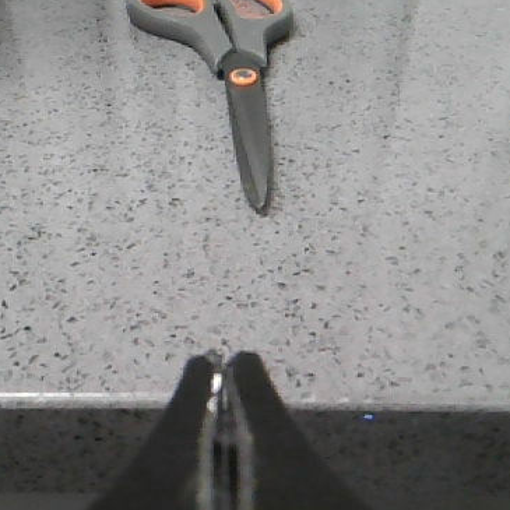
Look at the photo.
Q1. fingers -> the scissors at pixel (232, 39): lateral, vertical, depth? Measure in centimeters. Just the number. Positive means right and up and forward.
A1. (+0.7, +3.7, +22.2)

